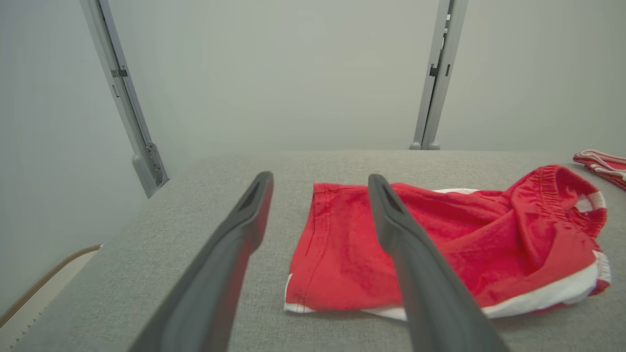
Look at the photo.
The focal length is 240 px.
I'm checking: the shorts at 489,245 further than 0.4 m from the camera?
No

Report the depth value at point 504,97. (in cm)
75.6 cm

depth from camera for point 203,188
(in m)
0.386 m

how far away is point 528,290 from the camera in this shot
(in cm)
17.0 cm

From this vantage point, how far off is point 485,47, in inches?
27.2 in

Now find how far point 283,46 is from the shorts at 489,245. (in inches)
28.0 in

